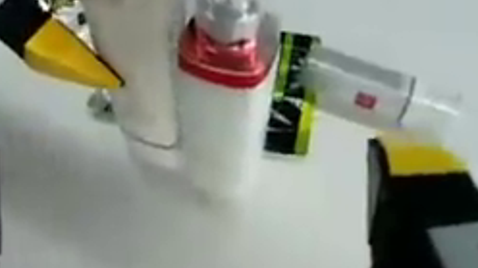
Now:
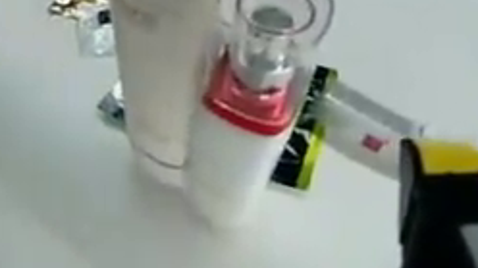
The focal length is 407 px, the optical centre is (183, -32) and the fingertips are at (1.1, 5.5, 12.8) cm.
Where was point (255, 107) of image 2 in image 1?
[229, 60]
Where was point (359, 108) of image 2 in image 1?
[347, 69]
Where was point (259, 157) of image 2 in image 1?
[244, 117]
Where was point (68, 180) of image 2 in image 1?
[67, 179]
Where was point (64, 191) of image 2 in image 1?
[64, 191]
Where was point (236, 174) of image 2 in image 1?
[224, 138]
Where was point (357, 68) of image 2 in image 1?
[341, 38]
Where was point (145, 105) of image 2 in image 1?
[129, 87]
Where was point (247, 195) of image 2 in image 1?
[242, 165]
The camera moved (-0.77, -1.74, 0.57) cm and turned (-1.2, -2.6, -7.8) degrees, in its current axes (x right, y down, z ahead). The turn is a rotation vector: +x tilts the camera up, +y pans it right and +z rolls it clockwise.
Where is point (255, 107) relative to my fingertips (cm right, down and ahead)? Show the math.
Match in image 1: (229, 60)
Lens distortion: too large to triangulate
Depth by eye ≈ 14.2 cm
Right of the camera ≈ 2.7 cm
Down from the camera ≈ 5.1 cm
Offset = (right, down, depth) - fingertips = (2.7, 5.1, 14.2) - (1.1, 5.5, 12.8) = (1.6, -0.4, 1.4) cm
Between the fingers? maybe
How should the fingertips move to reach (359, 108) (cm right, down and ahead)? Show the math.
Match in image 1: (347, 69)
Lens distortion: too large to triangulate
Depth by eye ≈ 25.3 cm
Right of the camera ≈ 12.3 cm
Down from the camera ≈ 9.9 cm
Offset = (right, down, depth) - fingertips = (12.3, 9.9, 25.3) - (1.1, 5.5, 12.8) = (11.2, 4.4, 12.5) cm
Between the fingers? no
